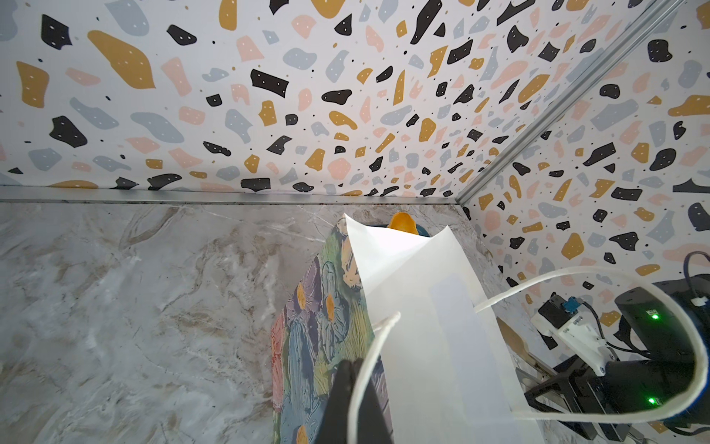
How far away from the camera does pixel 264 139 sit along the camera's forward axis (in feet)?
1.41

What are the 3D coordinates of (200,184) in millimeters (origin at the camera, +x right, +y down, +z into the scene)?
(-276, -85, 455)

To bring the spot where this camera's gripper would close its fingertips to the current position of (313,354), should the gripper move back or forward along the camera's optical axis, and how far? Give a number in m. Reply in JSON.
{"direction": "forward", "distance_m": 0.120}

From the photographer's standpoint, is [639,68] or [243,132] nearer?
[243,132]

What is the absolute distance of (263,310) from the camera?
38.3cm

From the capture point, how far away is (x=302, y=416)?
0.736ft

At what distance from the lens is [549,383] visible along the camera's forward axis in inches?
13.36

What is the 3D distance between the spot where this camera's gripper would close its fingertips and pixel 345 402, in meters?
0.02

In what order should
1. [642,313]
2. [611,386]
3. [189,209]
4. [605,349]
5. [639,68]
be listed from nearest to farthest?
[642,313] → [611,386] → [605,349] → [189,209] → [639,68]

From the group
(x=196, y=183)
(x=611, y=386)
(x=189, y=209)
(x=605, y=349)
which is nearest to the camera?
(x=611, y=386)

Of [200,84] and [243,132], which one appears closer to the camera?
[200,84]

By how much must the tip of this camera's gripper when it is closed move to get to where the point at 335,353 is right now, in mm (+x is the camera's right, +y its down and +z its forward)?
(-10, 27, 80)

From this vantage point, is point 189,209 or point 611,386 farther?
point 189,209

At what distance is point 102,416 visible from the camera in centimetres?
26.0

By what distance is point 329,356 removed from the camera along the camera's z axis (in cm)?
18.2

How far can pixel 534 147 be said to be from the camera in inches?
26.90

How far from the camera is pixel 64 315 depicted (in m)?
0.29

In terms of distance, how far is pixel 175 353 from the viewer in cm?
31.2

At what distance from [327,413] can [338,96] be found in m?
0.43

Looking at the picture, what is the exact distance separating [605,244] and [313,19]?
2.470 ft

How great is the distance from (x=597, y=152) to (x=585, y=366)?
51.0 centimetres

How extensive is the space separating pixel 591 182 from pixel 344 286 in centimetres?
73.9

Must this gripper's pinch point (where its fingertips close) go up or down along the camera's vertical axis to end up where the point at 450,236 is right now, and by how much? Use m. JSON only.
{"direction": "up", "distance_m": 0.049}

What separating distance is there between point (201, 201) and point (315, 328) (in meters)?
0.35

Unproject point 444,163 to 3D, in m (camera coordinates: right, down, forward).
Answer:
(0.254, -0.180, 0.677)

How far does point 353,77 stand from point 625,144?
62.2cm

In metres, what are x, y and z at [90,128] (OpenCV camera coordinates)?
(-0.337, -0.129, 0.322)
